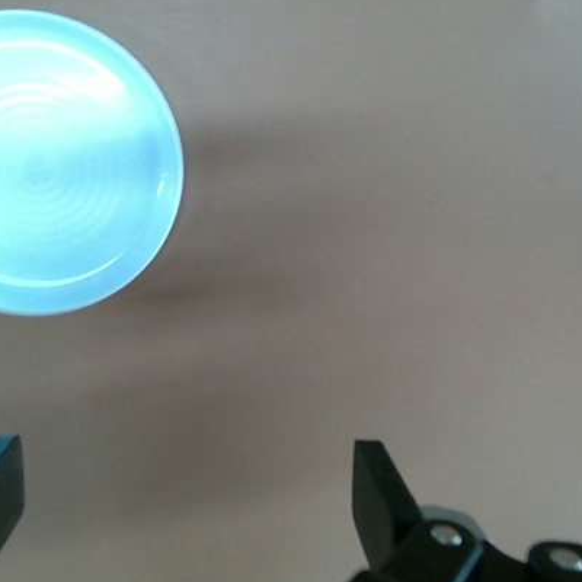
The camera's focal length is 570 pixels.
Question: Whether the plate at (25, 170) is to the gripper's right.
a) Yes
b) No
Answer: b)

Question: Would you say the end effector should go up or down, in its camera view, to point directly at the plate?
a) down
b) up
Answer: b)

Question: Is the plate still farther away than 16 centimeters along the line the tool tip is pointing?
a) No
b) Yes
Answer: b)

